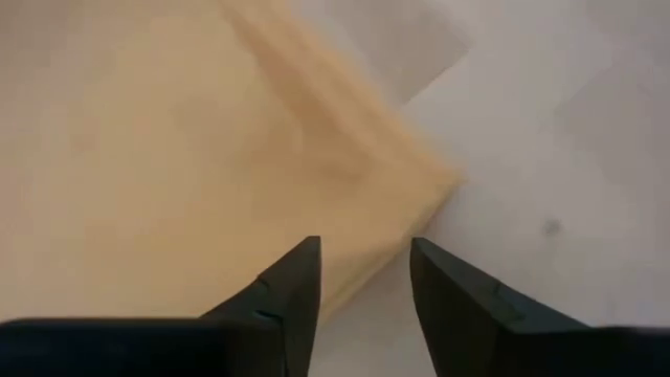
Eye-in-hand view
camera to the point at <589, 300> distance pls 14.6 centimeters
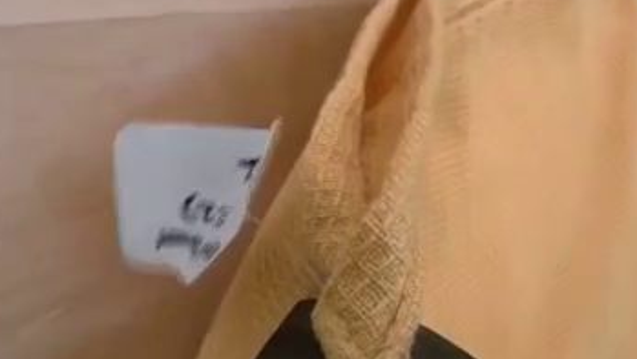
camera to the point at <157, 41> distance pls 15.9 centimeters
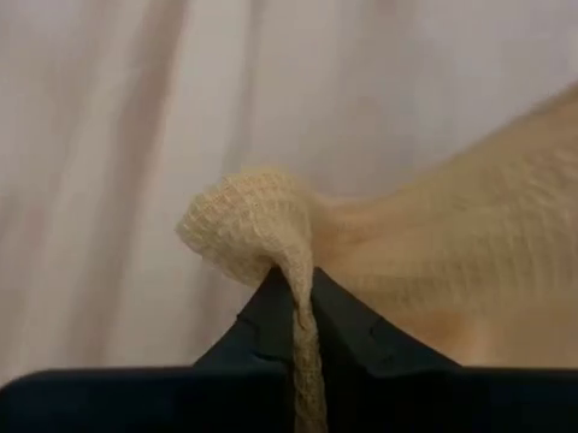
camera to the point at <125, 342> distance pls 17.6 centimeters
